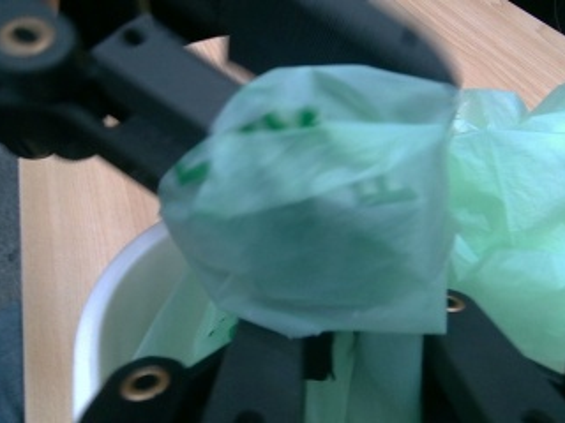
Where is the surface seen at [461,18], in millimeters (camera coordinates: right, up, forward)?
(224, 241, 465)

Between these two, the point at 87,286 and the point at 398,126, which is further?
the point at 87,286

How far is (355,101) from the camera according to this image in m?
0.06

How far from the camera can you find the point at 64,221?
31.3 cm

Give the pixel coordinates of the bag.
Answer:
(546, 221)

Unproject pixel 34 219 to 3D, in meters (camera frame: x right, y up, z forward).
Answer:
(-0.198, -0.006, 0.316)

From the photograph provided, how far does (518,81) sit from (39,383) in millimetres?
487

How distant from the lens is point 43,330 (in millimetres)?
261

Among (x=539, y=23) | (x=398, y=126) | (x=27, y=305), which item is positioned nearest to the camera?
(x=398, y=126)

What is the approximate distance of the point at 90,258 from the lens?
291 mm

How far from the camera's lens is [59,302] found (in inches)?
10.72

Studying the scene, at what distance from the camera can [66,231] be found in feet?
1.01

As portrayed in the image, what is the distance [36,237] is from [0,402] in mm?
125

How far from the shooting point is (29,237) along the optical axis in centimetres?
30.7

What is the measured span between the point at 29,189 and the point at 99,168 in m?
0.06

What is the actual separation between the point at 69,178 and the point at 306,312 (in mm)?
335

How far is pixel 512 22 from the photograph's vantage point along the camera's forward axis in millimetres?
457
